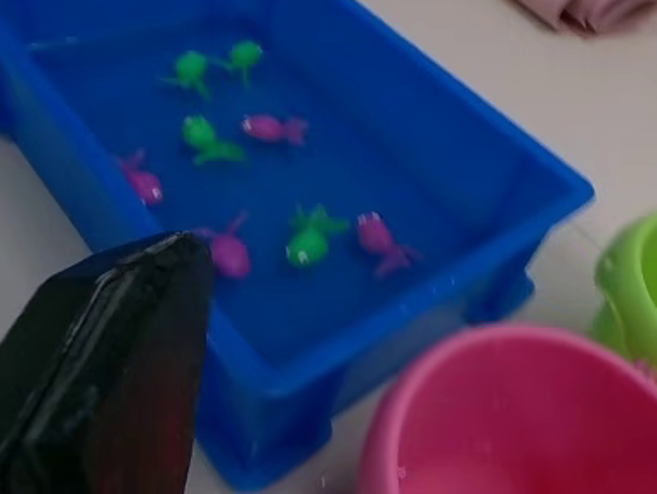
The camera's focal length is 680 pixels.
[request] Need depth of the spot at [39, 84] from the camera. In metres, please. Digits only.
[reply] 0.286
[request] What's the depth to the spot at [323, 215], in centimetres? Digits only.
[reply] 35.0
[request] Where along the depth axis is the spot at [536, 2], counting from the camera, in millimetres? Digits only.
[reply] 579
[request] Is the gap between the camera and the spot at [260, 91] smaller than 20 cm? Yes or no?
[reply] no
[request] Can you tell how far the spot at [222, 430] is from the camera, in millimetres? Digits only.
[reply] 263
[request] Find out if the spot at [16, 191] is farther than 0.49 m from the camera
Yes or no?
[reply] no
